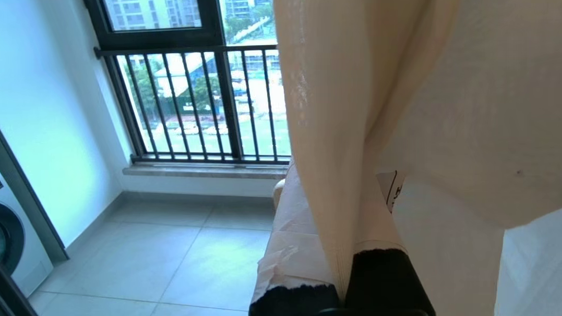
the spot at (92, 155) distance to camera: 91.5 inches
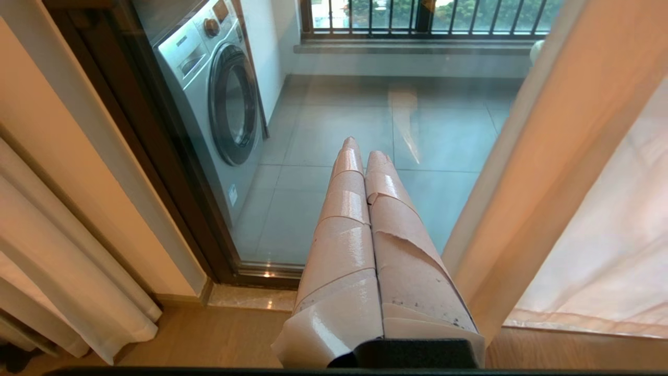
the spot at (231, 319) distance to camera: 50.3 inches
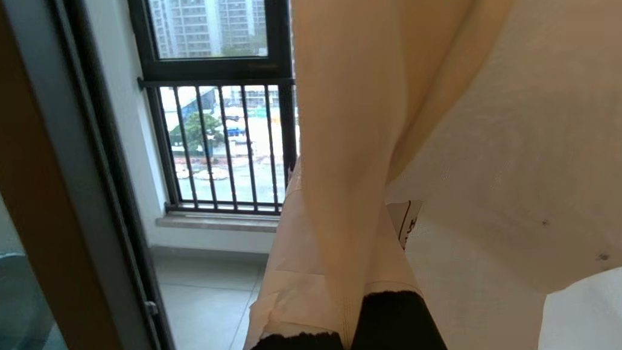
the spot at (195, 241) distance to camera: 94.3 inches
